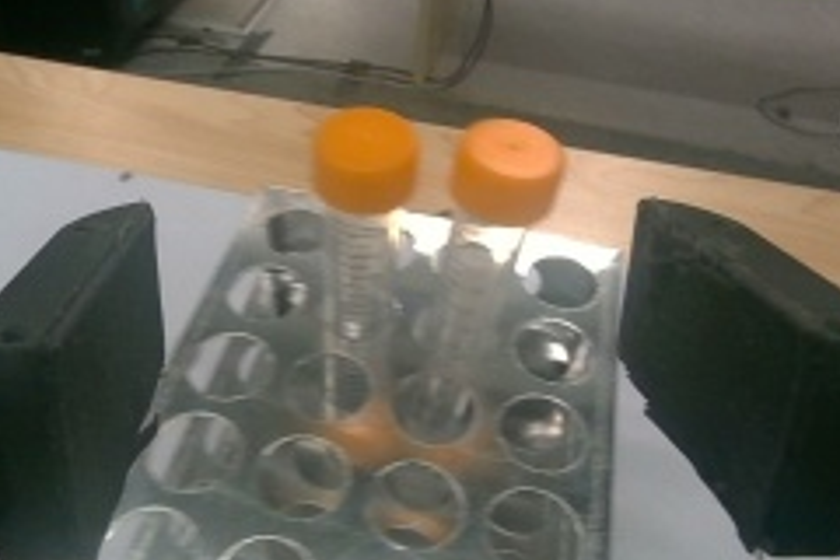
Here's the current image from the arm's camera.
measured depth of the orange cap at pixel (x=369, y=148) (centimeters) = 14.4
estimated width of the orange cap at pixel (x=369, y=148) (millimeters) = 20
